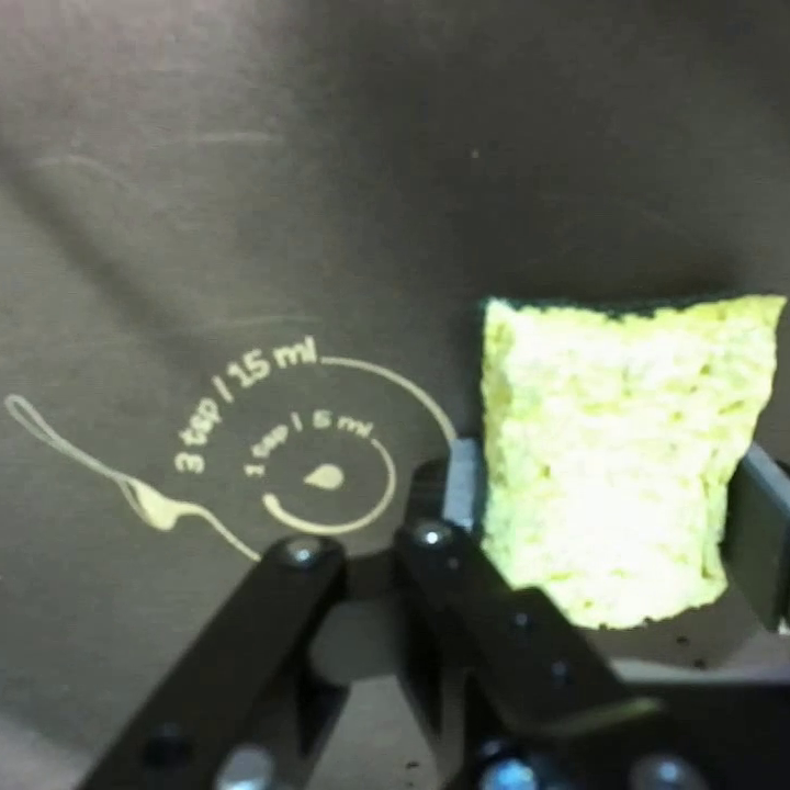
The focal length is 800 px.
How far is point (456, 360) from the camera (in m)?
0.155
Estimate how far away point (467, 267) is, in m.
0.145
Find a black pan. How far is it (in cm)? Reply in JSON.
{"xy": [91, 195], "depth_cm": 13.8}
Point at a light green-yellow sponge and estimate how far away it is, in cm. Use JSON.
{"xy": [623, 393], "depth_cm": 13.8}
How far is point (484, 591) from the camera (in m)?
0.106
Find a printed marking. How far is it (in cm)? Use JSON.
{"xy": [155, 506], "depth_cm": 17.2}
